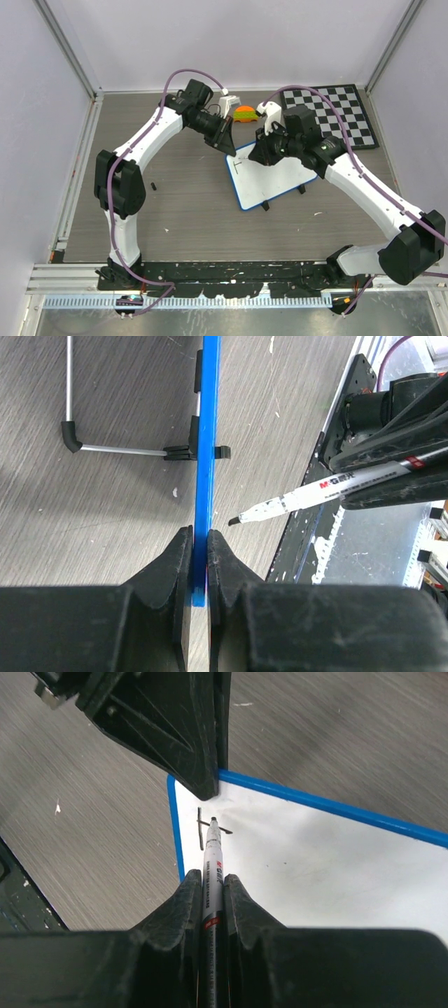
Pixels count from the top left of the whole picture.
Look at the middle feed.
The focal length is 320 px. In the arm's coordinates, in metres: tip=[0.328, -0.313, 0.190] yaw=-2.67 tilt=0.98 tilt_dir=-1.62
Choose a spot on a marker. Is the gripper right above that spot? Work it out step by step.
Marker: at (319, 493)
Going straight down, the gripper lands at: (87, 505)
Error right in the image ≈ 0.040 m
Error up in the image ≈ 0.020 m
Image right, in the arm's axes = (cos(yaw), sin(yaw)) = (cos(-2.67), sin(-2.67)) = (-0.891, -0.454)
Image up, in the arm's axes = (-sin(yaw), cos(yaw)) = (0.454, -0.891)
Move = error right · image right + error up · image up = 0.040 · (-0.891, -0.454) + 0.020 · (0.454, -0.891) = (-0.027, -0.036) m
Target = tip + move = (0.328, -0.313) + (-0.027, -0.036) = (0.301, -0.349) m
Length of the move = √((-0.027)² + (-0.036)²) = 0.045 m
Lined up (within 0.02 m)? 0.045 ≥ 0.02, so no
